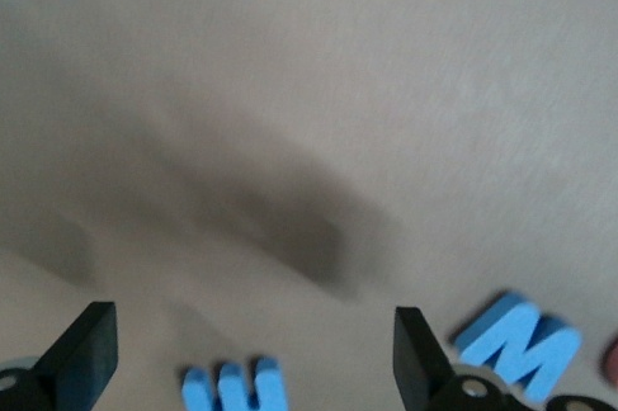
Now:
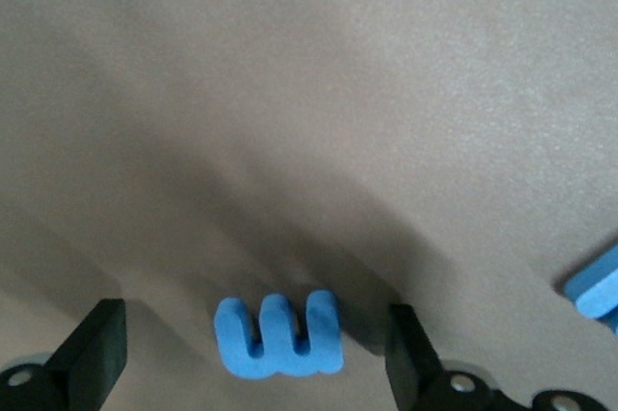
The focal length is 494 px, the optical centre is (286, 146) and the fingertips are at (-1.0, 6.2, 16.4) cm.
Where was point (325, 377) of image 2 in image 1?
out of view
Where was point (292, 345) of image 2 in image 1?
[246, 402]
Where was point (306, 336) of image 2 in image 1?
[257, 395]
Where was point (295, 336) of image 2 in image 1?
[248, 395]
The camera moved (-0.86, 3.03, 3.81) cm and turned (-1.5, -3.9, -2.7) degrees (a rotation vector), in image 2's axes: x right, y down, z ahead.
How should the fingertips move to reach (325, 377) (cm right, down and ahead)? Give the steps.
Match in image 1: out of view, so can't triangulate
Estimated depth ≈ 15.4 cm
Right of the camera = (x - centre x) * depth / focal length = (325 - 286) * 15.4 / 494 = 1.2 cm
Down from the camera = (y - centre y) * depth / focal length = (377 - 146) * 15.4 / 494 = 7.2 cm
Offset = (right, down, depth) - fingertips = (1.2, 7.2, 15.4) - (-1.0, 6.2, 16.4) = (2.2, 1.0, -1.0) cm
If I closed now, would that point be between the fingertips? maybe
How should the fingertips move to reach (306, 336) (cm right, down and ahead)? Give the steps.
Match in image 1: (257, 395)
Lens distortion: small
Without the rotation = (257, 395) rotated by (1.5, 3.9, 2.7) degrees = (280, 378)
Shift in y = 378 - 336 = 42 px
Pixels from centre = 378 - 146 = 232 px
Depth = (focal length * move down - pixels from centre * move ahead) / shift = (494 * 3.03 - 232 * 3.81) / 42 = (1496.82 - 883.92) / 42 = 612.9 / 42 = 14.6 cm
Right of the camera = (x - centre x) * depth / focal length = (306 - 286) * 14.6 / 494 = 0.6 cm
Down from the camera = (y - centre y) * depth / focal length = (336 - 146) * 14.6 / 494 = 5.6 cm
Offset = (right, down, depth) - fingertips = (0.6, 5.6, 14.6) - (-1.0, 6.2, 16.4) = (1.6, -0.6, -1.8) cm
If I closed now, would that point be between the fingertips? yes
